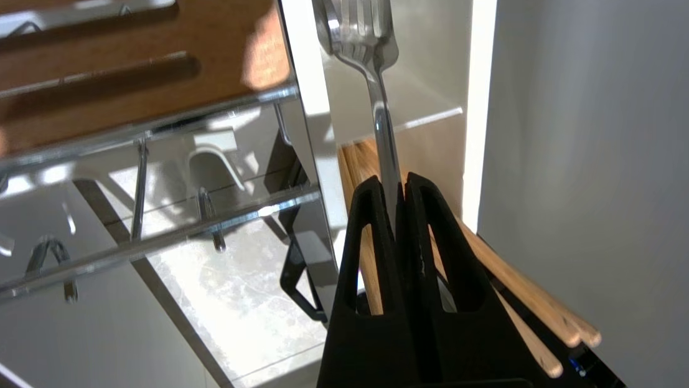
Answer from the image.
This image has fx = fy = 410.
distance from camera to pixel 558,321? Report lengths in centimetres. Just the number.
16.4
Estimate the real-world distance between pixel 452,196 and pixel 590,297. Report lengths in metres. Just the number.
0.075
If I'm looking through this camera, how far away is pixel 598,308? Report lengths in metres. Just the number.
0.166
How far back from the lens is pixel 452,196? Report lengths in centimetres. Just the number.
19.5
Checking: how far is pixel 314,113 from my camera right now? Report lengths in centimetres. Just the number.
15.1
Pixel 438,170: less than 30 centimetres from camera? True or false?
True.
